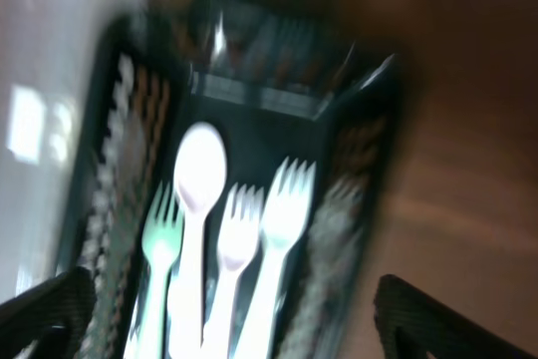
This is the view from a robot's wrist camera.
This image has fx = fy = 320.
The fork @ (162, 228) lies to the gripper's left.
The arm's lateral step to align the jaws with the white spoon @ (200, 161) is 2 centimetres left.
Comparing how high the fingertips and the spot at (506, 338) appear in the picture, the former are higher.
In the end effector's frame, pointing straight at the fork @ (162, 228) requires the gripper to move down.
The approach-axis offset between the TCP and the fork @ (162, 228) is 12 centimetres.
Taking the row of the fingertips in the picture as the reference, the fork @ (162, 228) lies above it.
